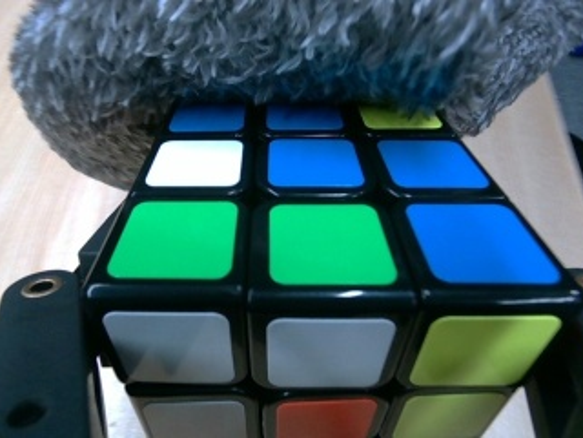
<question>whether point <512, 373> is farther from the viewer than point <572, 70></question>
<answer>No</answer>
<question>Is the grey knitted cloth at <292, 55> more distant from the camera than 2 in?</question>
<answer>Yes</answer>
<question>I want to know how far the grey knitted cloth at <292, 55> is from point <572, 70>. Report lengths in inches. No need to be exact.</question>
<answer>59 in</answer>
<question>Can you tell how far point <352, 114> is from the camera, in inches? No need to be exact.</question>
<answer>4 in</answer>
